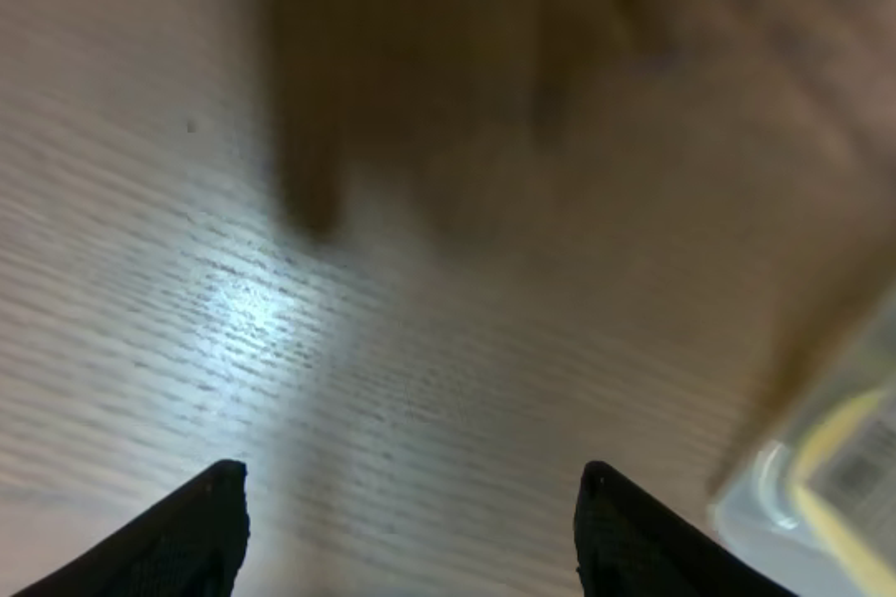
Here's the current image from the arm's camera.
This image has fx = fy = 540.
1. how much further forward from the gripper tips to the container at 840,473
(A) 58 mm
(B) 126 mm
A
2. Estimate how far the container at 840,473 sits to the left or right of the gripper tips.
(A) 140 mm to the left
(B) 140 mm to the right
B
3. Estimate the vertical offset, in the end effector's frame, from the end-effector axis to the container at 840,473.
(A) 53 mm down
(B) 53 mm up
A
